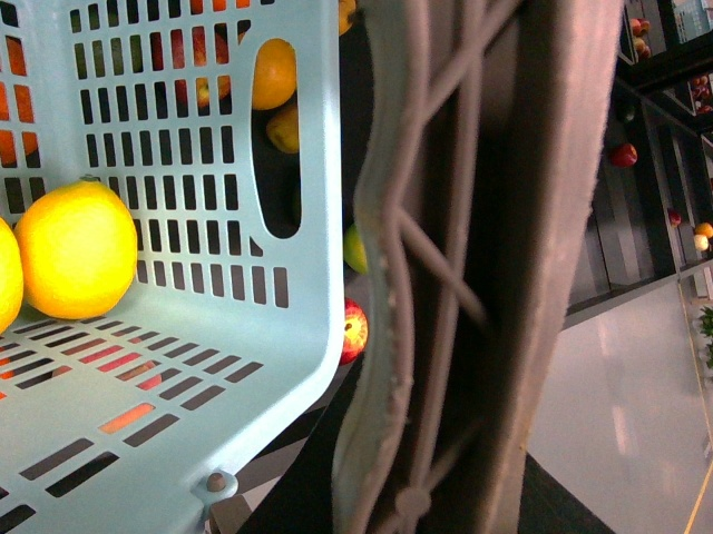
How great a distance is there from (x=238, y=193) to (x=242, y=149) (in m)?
0.024

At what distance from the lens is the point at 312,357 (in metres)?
0.234

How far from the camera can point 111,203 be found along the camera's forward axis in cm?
25.1

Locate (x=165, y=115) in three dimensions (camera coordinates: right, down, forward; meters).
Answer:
(-0.112, -0.093, 0.261)

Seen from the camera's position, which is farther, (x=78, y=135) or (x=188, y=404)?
(x=78, y=135)

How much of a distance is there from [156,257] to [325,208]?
130mm

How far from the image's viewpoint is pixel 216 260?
26.4 cm

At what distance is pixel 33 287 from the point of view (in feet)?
0.744

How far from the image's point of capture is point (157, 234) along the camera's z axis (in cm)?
27.9

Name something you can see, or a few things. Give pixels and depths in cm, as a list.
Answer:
- lemon (77,250): 23.3 cm

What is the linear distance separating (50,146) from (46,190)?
29mm

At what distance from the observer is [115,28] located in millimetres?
257

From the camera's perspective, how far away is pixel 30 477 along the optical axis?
0.510ft

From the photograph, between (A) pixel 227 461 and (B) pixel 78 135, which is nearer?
(A) pixel 227 461

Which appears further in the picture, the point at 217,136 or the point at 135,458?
the point at 217,136

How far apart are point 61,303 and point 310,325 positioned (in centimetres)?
13.3

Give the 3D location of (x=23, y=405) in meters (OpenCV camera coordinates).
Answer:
(-0.148, 0.060, 0.196)

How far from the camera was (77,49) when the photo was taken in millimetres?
274
